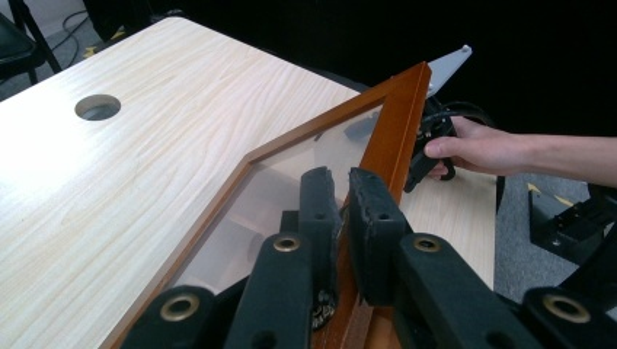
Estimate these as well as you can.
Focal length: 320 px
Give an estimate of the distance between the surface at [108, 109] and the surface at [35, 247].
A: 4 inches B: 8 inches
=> B
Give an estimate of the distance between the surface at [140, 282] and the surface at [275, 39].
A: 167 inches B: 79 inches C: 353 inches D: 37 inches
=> D
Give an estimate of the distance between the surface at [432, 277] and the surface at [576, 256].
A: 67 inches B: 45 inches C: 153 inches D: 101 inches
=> A
